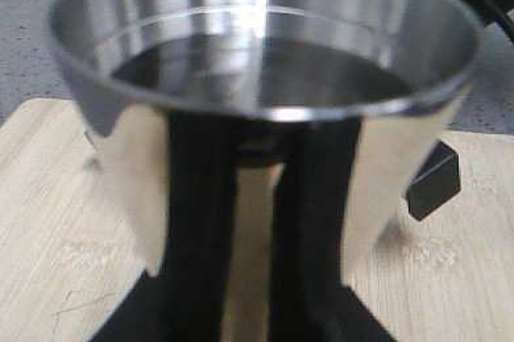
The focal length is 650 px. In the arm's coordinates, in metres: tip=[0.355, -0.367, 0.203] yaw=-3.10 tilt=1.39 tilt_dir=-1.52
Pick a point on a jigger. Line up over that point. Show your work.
Jigger: pixel (265, 92)
Going straight down, the gripper lands at: (239, 291)
Error right in the picture ≈ 0.005 m
Error up in the picture ≈ 0.001 m
Picture right, in the arm's axes = (cos(yaw), sin(yaw)) = (cos(-3.10), sin(-3.10)) = (-0.999, -0.042)
Picture up, in the arm's axes = (-sin(yaw), cos(yaw)) = (0.042, -0.999)
Move = error right × picture right + error up × picture up = 0.005 × (-0.999, -0.042) + 0.001 × (0.042, -0.999) = (-0.005, -0.001) m
Goal = tip + move = (0.355, -0.367) + (-0.005, -0.001) = (0.350, -0.368) m
Length of the move = √((-0.005)² + (-0.001)²) = 0.005 m
Lined up before the move (within 0.02 m)? 0.005 < 0.02, so yes
